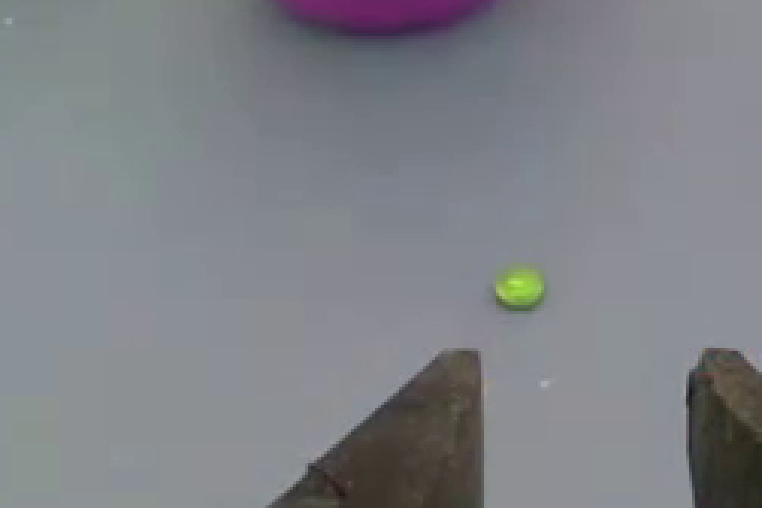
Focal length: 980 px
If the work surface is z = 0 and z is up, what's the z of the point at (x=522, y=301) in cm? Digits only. 0.0
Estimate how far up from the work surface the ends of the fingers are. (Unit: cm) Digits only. 15.5
